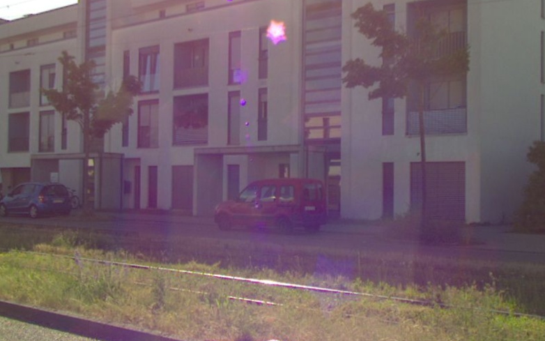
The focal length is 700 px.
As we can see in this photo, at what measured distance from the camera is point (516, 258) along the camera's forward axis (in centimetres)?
1527

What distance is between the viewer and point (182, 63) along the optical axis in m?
36.2

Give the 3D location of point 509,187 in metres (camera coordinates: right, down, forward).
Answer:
(9.43, 0.67, 28.11)

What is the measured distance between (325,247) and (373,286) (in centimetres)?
738

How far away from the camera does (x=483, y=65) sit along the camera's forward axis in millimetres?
25999

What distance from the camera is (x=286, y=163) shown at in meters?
32.8

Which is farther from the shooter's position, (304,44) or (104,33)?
(104,33)

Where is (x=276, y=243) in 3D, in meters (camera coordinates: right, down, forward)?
(0.10, 1.89, 18.72)

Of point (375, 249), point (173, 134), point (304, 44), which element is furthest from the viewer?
point (173, 134)

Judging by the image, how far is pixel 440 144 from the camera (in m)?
26.7

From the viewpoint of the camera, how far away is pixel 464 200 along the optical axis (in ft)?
86.1

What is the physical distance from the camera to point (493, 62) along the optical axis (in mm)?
26847

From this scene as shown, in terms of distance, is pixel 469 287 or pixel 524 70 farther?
pixel 524 70

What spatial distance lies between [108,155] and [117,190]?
1.84 metres

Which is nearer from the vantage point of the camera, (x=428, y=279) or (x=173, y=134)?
(x=428, y=279)

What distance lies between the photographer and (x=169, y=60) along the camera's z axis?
35880mm

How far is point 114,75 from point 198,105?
6.89 m

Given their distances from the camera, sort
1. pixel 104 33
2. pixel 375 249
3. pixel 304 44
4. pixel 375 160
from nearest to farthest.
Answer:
pixel 375 249 → pixel 304 44 → pixel 375 160 → pixel 104 33

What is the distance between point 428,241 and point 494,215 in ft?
29.7

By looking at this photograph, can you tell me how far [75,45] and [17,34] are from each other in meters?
8.72

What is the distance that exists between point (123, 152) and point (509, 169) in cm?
2017

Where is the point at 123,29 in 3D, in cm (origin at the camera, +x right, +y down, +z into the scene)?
(-830, -757, 3815)

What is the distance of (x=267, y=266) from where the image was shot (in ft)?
40.9
